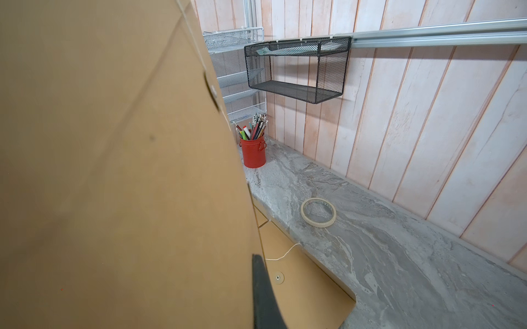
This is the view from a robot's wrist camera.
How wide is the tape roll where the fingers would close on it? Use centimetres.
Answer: 9.4 centimeters
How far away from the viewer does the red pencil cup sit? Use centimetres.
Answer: 67.8 centimeters
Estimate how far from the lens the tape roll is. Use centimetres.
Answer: 54.4 centimeters
